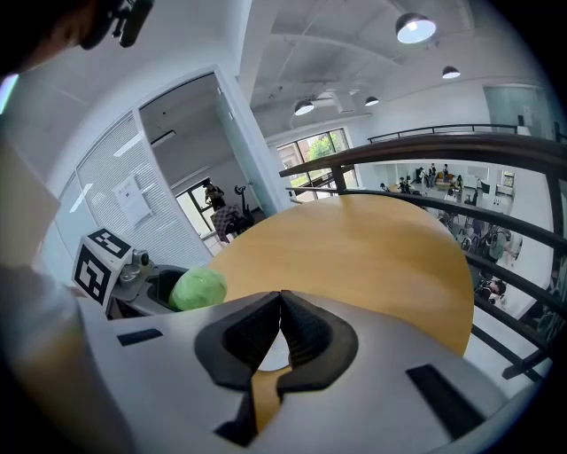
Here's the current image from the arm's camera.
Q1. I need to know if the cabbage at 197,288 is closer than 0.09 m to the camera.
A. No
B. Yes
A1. A.

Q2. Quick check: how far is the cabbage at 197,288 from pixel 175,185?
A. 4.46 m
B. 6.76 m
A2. A.

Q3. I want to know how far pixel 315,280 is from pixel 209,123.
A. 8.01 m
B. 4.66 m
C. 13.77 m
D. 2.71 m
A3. B.

